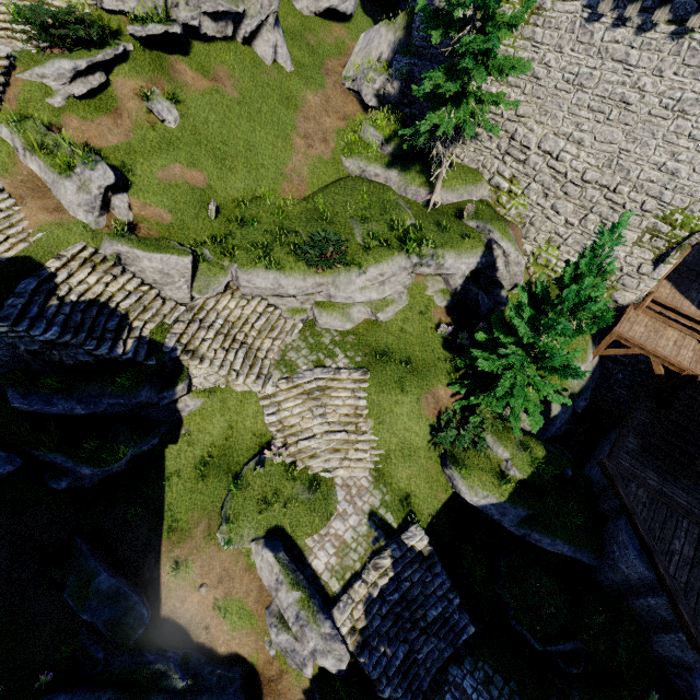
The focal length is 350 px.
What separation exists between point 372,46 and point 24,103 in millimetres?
15503

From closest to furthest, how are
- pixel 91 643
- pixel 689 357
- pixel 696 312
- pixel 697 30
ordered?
pixel 91 643
pixel 697 30
pixel 689 357
pixel 696 312

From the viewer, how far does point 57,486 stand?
11.5 metres

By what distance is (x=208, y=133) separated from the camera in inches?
589

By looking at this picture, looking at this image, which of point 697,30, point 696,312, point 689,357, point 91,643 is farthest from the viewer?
point 696,312

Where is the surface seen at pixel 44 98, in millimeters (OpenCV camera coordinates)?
(-10659, -8752, 12203)

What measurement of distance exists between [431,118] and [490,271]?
6.36 metres

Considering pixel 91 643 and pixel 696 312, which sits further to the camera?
pixel 696 312

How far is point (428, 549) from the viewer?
1213 centimetres

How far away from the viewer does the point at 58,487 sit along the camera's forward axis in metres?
11.5

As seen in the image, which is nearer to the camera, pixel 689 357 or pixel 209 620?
pixel 209 620

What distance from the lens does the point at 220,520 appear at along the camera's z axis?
1195 centimetres

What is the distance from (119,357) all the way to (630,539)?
1770 cm

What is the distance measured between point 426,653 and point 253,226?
16801mm

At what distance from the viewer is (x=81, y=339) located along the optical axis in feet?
34.9

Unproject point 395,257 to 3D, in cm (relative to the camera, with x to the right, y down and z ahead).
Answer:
(179, -363, 1377)

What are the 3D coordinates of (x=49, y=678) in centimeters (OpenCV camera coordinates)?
(-795, 871, 927)

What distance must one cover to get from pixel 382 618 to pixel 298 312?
11.4 meters

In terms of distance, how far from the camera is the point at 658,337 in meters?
14.4

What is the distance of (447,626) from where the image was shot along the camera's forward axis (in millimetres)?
11797

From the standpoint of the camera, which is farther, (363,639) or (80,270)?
(80,270)

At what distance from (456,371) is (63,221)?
15345 mm

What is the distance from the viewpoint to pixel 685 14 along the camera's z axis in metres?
10.8
